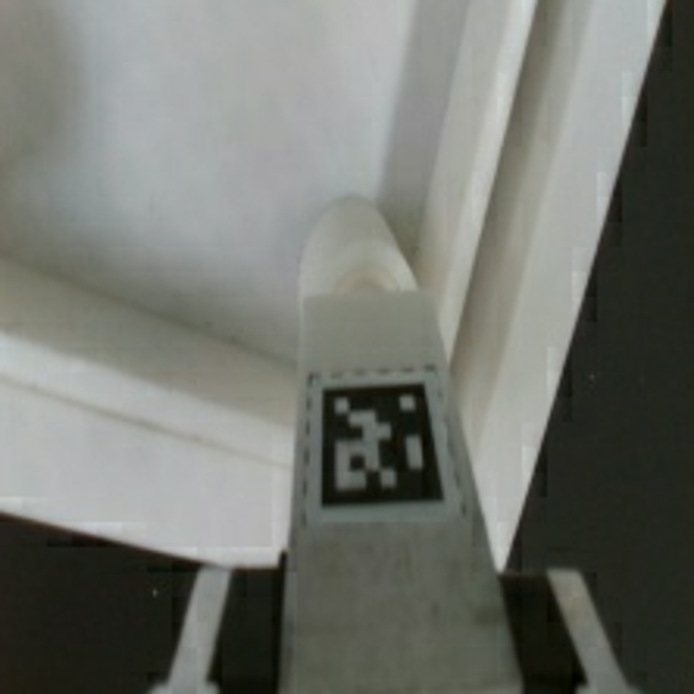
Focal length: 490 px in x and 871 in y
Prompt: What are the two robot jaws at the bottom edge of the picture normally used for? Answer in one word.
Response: Gripping

Prompt: Please report the distance between the lens and the held leg seen at (373, 436). I need it in meters. Use a full sentence.
Response: The range from the camera to the held leg seen at (373, 436) is 0.086 meters.

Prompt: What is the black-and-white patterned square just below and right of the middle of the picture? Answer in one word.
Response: Marker

Prompt: Identify whichever of the surface at (320, 67) and the surface at (401, 401) lies farther from the camera. Use a full sentence.
Response: In terms of distance to the camera, between the surface at (320, 67) and the surface at (401, 401) the larger belongs to the surface at (320, 67).

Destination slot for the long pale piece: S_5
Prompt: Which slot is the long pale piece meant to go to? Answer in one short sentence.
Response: The long pale piece should go to slot S_5.

Prompt: I need the actual distance from the held leg seen at (373, 436) to the slab seen at (186, 186), not the on-screen one. I need it in meters. Use a full sentence.
Response: The segment joining the held leg seen at (373, 436) and the slab seen at (186, 186) has a length of 0.081 meters.

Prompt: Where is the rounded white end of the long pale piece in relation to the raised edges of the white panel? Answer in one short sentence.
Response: The rounded end is in the inside corner between the panel's raised edges.

Prompt: Which one's nearer, the surface at (473, 592) or the slab seen at (186, 186)? Use a full sentence.
Response: Of the slab seen at (186, 186) and the surface at (473, 592), the one nearer the lens is the surface at (473, 592).

